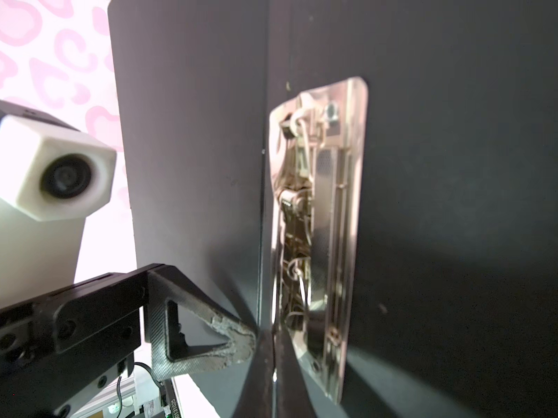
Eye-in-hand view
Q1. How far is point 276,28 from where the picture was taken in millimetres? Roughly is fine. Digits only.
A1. 83

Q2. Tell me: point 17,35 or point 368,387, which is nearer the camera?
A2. point 368,387

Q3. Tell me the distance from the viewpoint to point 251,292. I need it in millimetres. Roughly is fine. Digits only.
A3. 125

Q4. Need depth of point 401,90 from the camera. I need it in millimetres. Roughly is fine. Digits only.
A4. 54

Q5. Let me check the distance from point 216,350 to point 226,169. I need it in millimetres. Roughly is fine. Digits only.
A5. 97

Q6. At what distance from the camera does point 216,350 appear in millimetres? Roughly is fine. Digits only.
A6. 134

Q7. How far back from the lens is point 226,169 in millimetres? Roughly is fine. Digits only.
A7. 121

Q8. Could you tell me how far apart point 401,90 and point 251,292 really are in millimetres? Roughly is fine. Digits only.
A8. 106

